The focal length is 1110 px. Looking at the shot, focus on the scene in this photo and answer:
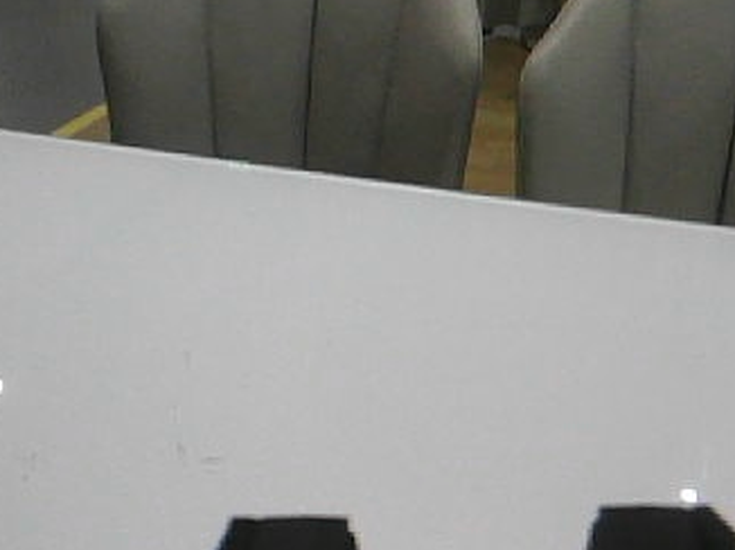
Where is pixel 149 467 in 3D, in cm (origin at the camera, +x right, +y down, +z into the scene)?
(-11.2, 10.0, 58.3)

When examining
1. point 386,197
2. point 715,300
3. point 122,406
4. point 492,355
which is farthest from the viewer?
point 386,197

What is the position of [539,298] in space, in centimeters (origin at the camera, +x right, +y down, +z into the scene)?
(11.6, 1.6, 74.1)

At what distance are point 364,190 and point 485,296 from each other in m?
0.19

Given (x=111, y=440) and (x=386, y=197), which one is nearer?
(x=111, y=440)

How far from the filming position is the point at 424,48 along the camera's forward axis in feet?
4.09

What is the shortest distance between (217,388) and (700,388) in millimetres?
283

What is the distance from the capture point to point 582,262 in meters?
0.79

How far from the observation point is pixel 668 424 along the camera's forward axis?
0.61 metres

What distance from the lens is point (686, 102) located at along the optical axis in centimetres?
120.4

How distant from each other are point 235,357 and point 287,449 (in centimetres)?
10.0

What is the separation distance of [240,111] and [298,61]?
95mm

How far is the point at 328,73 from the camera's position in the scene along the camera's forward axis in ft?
4.46

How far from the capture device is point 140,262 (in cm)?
78.9

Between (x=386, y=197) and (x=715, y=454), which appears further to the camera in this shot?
(x=386, y=197)

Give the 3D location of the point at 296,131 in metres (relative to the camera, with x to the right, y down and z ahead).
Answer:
(-0.088, -0.178, 1.393)

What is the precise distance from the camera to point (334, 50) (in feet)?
4.41

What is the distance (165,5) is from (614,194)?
0.56 meters

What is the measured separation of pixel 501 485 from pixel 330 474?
89mm

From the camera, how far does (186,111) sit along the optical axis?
1363mm

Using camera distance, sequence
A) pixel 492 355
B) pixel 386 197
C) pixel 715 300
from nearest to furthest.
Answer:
pixel 492 355 < pixel 715 300 < pixel 386 197

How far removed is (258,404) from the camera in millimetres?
635

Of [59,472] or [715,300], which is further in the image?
[715,300]
